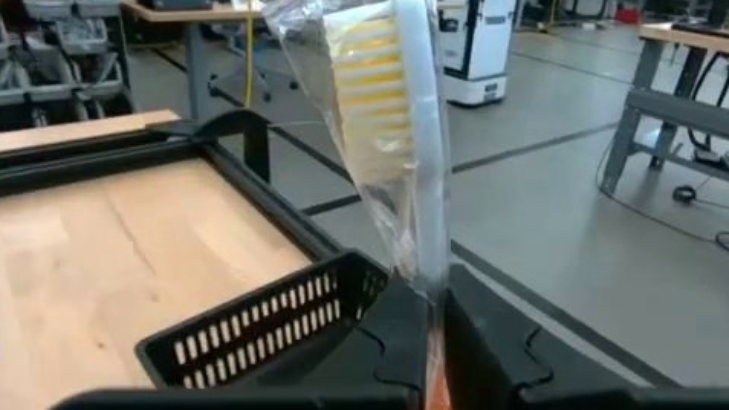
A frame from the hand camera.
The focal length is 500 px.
**Question:** Depth of the wrapped toothbrush at pixel [401, 106] from the viewer?
**Answer:** roughly 9.5 cm

**Question:** please estimate depth for the spot at pixel [532, 40]
**Answer:** roughly 560.3 cm

**Question:** What's the camera's distance to the spot at pixel [28, 407]?
**Answer:** roughly 28.8 cm

**Question:** Length of the straight line joining the spot at pixel [367, 237] and the spot at pixel [532, 40]?
**Answer:** roughly 456.0 cm

**Question:** The spot at pixel [28, 407] is how far from the spot at pixel [690, 355]?
**Answer:** roughly 175.5 cm

**Question:** Who's closer to the camera, the spot at pixel [31, 190] or the spot at pixel [367, 237]?
**Answer:** the spot at pixel [31, 190]

**Question:** Distance from camera: which is greater, the spot at pixel [633, 6] or the spot at pixel [72, 322]?
**Answer:** the spot at pixel [633, 6]

